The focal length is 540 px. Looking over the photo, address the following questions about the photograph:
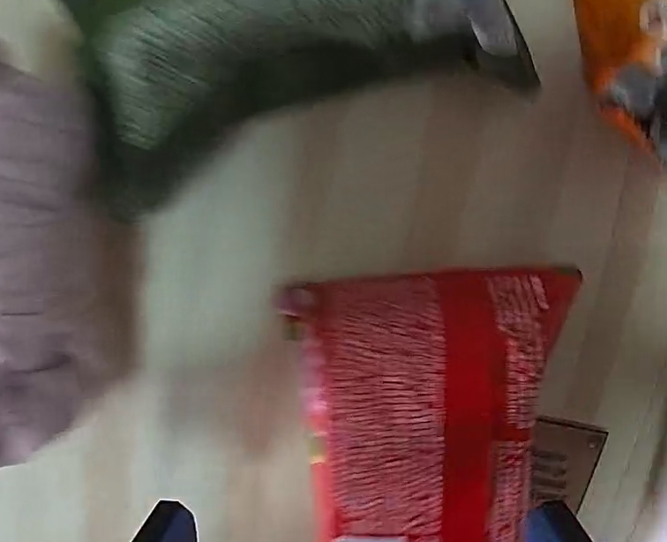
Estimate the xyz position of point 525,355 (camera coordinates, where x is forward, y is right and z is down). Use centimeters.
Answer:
(13.3, 5.0, 2.1)

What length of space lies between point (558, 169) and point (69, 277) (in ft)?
0.45

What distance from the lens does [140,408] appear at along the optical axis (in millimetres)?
147

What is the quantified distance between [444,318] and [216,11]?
9.4 centimetres

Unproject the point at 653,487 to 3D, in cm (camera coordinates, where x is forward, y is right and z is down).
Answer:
(16.4, 11.9, 7.7)

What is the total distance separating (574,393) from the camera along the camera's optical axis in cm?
15.7

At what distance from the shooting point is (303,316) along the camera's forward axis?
14.2 centimetres

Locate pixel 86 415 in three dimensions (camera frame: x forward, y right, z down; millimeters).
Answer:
(146, -74, 41)

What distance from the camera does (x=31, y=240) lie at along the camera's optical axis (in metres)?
0.12

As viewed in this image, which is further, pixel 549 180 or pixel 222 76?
pixel 549 180

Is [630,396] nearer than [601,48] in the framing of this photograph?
No

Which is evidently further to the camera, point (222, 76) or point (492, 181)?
point (492, 181)

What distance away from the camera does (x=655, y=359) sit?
158 mm

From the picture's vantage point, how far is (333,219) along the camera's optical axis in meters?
0.15

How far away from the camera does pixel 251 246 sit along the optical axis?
145 millimetres

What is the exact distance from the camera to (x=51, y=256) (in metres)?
0.12

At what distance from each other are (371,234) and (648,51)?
97 millimetres

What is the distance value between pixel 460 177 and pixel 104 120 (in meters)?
0.10

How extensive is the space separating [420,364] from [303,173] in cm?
5.9

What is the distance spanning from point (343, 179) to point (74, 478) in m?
0.12

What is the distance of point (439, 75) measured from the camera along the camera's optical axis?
14.4 centimetres
